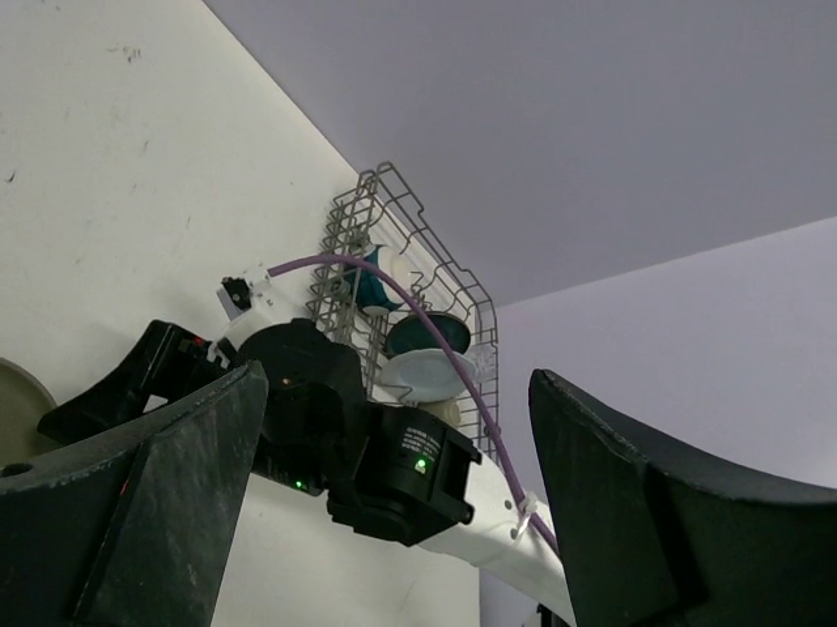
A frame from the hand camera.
(1) Which way is the grey-beige plate located at x=24, y=399 from the fingertips, left or right, and how far? Reply in plain English.
Solution: 28.8 cm left to line up with the grey-beige plate located at x=24, y=399.
(2) Distance the end effector must still advance to come level with the grey-beige plate located at x=24, y=399? Tell me briefly.
Solution: Approximately 10.8 cm.
